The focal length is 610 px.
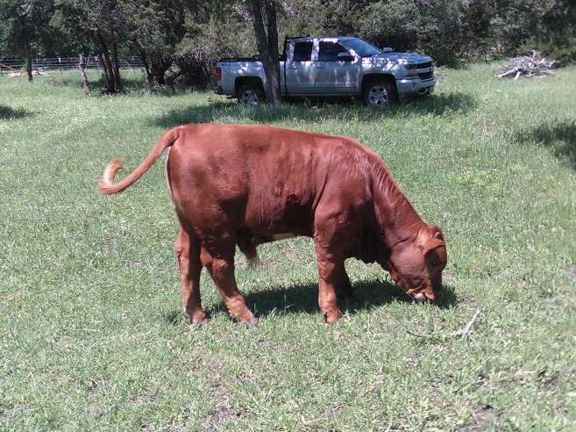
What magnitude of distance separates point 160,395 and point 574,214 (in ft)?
18.1

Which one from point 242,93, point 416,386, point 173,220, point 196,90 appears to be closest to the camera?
point 416,386

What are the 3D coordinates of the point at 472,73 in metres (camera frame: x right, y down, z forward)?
(7.59, -5.84, 24.91)

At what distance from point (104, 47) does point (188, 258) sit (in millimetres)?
24723

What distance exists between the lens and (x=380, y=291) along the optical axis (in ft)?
19.7

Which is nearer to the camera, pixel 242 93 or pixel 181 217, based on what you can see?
pixel 181 217

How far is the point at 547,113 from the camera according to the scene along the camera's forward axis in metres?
13.6

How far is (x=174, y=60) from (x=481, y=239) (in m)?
22.6

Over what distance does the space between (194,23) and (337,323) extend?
23.4 meters

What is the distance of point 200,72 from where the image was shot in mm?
27517

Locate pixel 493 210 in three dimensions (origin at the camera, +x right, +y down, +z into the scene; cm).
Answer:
(266, -7, 790)

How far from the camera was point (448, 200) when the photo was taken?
837 cm

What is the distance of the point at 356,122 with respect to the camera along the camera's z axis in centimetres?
1326

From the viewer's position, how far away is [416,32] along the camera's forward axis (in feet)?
92.7

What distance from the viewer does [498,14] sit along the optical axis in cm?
1594

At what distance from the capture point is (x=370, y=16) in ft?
87.3

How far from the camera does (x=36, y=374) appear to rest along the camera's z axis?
16.0 ft

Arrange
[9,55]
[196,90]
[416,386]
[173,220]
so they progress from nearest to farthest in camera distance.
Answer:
[416,386]
[173,220]
[196,90]
[9,55]

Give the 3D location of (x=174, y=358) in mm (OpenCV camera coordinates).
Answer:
(-914, 1142, 4961)

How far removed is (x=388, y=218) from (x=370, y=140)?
20.9ft

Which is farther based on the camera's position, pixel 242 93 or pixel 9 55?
pixel 9 55

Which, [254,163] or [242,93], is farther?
[242,93]

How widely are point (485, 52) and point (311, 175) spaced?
101ft
